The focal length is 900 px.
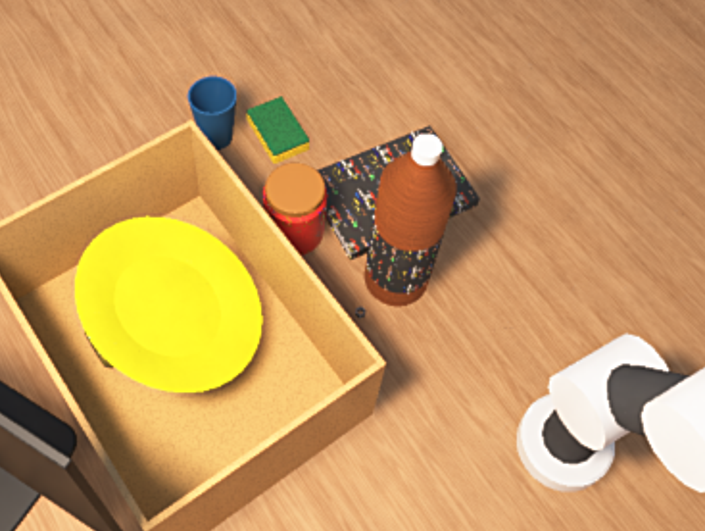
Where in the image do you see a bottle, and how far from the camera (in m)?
(410, 224), 1.016 m

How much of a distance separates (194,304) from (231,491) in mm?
242

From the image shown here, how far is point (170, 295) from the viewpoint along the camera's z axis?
110.1 centimetres

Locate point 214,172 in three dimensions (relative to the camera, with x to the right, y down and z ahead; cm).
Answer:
(-17.7, -11.9, 113.4)

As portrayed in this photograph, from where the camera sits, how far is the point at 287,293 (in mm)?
1148

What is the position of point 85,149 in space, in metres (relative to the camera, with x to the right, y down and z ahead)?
(-0.391, -0.170, 1.291)

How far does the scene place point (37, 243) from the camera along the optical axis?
3.621ft

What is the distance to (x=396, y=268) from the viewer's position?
1.114m

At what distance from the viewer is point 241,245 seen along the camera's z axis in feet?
3.989

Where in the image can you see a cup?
(214, 101)

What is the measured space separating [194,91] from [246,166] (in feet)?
0.435

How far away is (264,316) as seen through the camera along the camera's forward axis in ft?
3.889

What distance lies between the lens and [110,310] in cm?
104.5

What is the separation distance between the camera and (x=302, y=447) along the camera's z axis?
1036 mm

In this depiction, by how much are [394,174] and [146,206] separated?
0.383 metres

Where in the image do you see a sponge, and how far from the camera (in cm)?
[277, 129], 129.7 cm

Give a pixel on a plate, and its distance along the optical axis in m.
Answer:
(168, 304), 1.093 m
